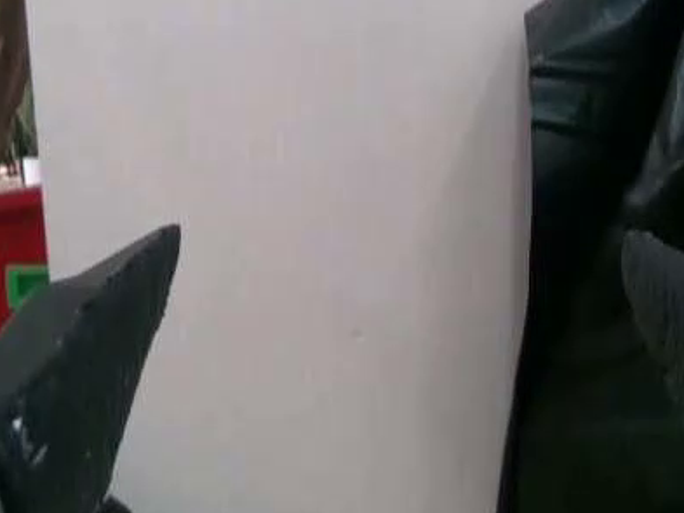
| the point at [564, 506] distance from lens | 45.3cm |
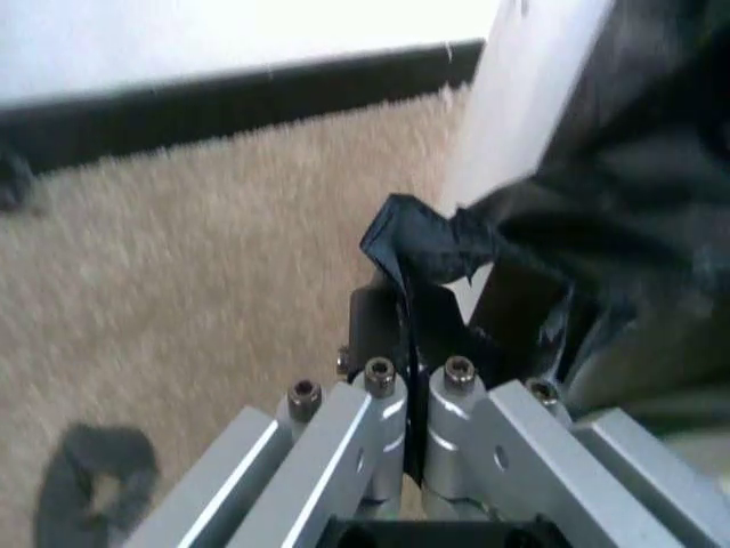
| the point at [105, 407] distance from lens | 24.1cm |
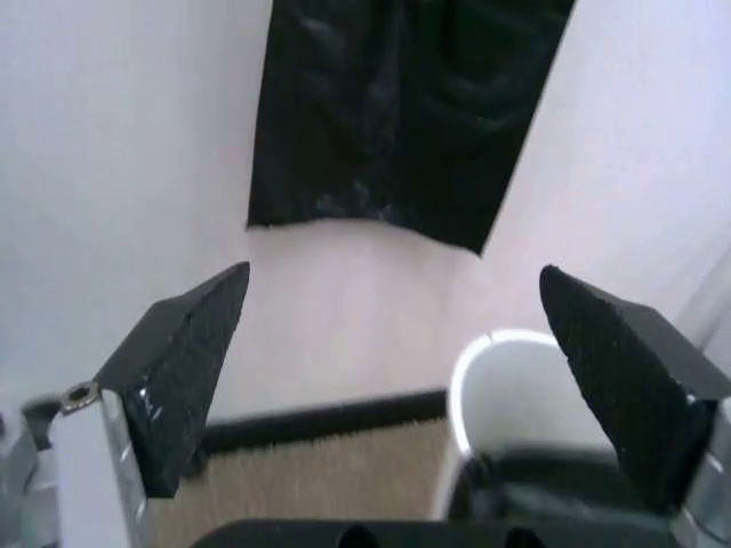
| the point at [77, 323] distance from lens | 40.9cm |
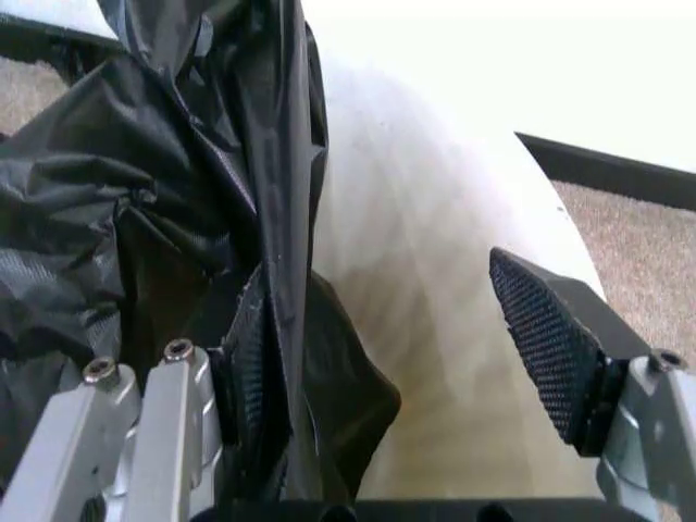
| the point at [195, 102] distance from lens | 14.0cm |
